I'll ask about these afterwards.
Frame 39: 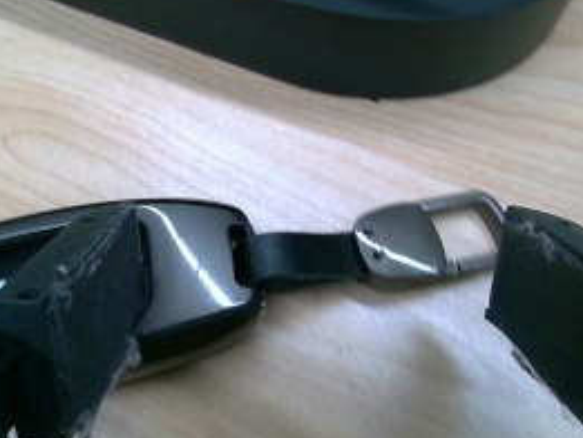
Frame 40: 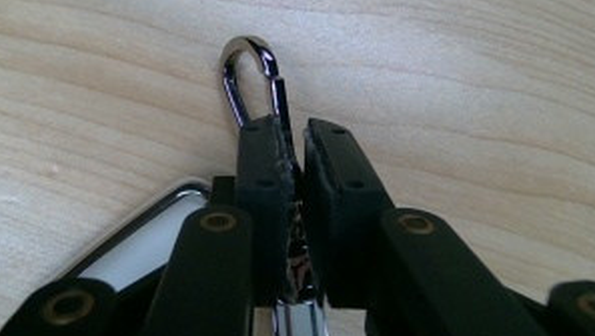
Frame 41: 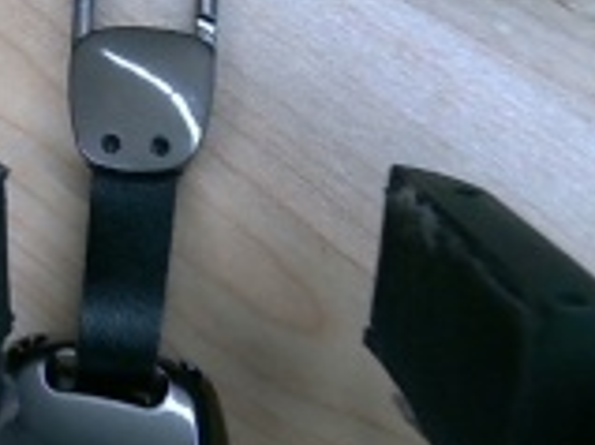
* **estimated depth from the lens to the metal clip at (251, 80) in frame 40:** 12.3 centimeters
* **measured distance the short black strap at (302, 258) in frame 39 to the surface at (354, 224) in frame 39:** 2.3 centimeters
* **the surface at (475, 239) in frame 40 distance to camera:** 14.1 centimeters
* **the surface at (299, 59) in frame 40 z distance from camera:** 12.6 centimeters
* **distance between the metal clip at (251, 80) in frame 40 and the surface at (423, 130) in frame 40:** 5.4 centimeters
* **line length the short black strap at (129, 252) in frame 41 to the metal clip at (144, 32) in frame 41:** 2.7 centimeters
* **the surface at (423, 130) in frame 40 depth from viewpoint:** 13.6 centimeters
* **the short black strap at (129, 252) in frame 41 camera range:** 9.3 centimeters
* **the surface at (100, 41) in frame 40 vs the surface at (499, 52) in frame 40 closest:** The surface at (100, 41) in frame 40
